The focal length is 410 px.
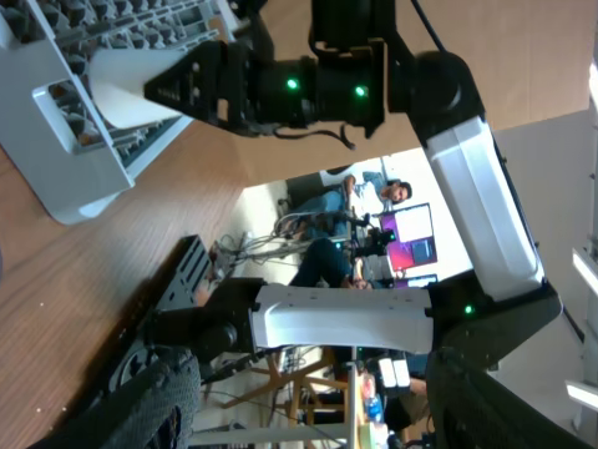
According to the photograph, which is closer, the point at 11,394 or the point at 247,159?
the point at 11,394

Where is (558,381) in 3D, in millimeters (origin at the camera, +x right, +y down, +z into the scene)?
(2541, 1530, 3839)

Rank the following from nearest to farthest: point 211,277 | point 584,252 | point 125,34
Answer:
point 125,34 → point 211,277 → point 584,252

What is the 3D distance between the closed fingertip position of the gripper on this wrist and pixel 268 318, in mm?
369

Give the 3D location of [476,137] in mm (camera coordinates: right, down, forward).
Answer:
(147, -72, 330)

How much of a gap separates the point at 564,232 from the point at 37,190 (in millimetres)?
3850

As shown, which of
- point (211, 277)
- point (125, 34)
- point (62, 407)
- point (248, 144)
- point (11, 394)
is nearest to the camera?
point (11, 394)

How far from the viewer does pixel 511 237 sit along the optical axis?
0.368 meters

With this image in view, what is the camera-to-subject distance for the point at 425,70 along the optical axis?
0.308m

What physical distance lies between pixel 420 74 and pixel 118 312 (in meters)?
0.421

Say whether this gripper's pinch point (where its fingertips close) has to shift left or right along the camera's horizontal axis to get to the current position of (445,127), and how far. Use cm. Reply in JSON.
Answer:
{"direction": "right", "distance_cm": 11.8}

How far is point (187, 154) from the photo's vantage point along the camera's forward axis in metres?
0.733

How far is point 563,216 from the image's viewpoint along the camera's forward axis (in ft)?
10.755

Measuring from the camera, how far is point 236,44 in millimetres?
333

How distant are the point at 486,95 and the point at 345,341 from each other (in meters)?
0.631

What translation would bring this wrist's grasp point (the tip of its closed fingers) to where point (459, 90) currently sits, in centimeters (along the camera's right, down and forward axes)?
(12.3, -13.8, 21.5)

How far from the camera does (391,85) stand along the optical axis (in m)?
0.318

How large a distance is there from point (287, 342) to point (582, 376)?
4.526 metres

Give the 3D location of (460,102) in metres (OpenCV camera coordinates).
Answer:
(0.128, -0.097, 0.317)

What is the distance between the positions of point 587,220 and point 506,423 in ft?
13.052

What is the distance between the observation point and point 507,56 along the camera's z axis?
0.783 metres

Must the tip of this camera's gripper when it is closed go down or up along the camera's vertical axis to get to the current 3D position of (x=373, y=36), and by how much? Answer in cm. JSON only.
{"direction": "up", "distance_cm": 18.4}

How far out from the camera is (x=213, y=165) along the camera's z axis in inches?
32.74

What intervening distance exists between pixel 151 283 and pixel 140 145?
19.0cm

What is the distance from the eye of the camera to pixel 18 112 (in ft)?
1.200

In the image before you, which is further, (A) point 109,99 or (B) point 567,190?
(B) point 567,190

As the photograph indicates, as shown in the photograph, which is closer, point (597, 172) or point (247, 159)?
point (247, 159)
